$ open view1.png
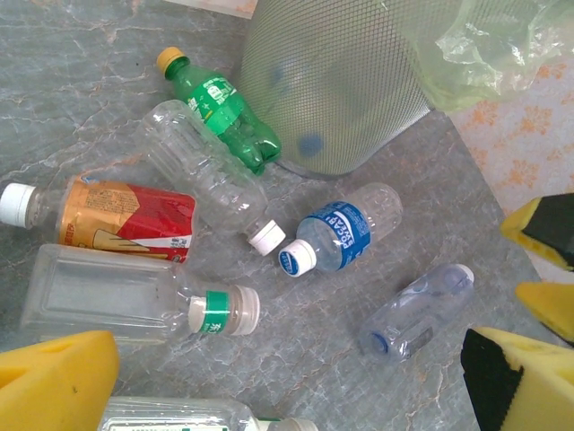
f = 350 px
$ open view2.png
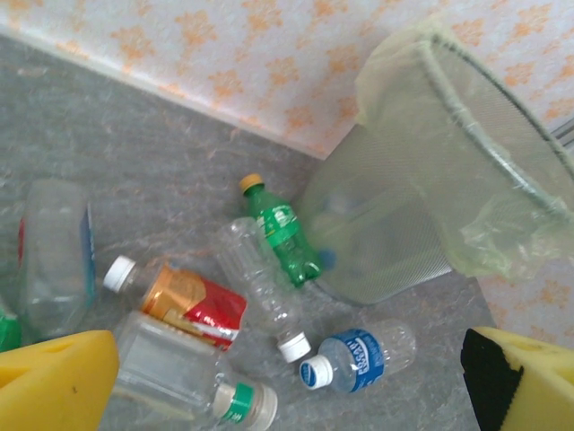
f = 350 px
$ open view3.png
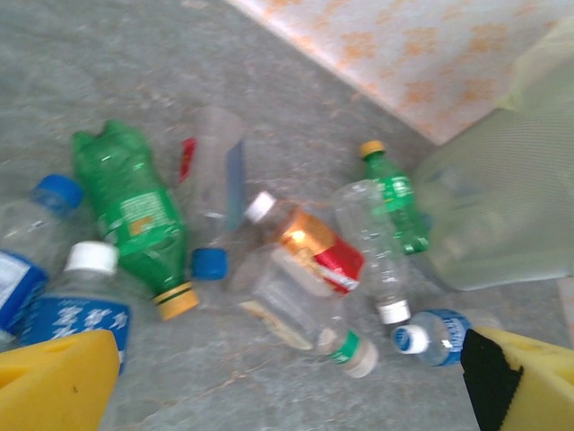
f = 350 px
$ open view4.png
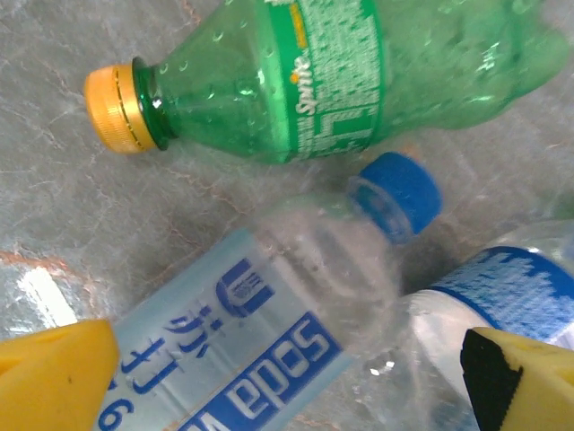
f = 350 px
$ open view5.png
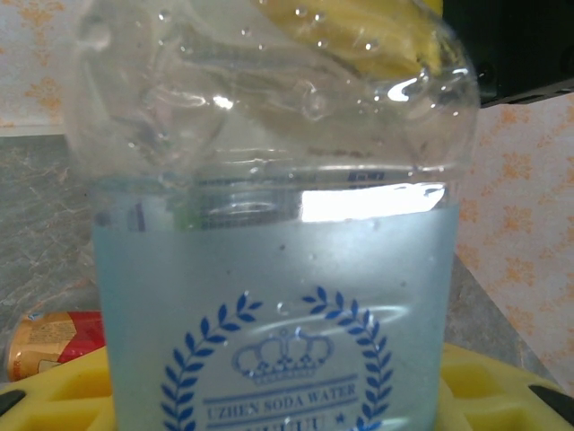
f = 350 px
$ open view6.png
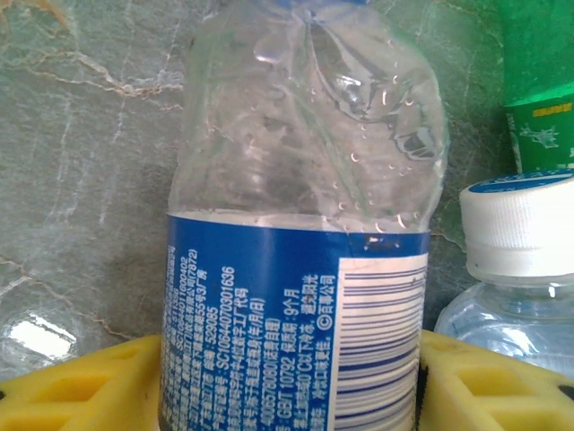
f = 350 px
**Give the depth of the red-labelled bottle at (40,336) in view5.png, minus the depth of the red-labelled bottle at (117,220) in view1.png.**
2.0 inches

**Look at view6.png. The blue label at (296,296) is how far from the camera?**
approx. 2.3 inches

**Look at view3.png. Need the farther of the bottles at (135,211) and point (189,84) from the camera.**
point (189,84)

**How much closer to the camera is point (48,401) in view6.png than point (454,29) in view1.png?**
6.9 inches

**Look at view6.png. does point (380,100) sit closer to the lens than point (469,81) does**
yep

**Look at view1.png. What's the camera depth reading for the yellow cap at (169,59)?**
approx. 14.4 inches

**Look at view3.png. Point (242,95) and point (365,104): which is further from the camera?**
point (365,104)

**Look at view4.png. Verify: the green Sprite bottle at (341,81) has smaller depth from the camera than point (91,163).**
yep

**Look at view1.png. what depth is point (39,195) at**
approx. 9.8 inches

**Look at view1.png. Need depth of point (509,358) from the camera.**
approx. 2.9 inches

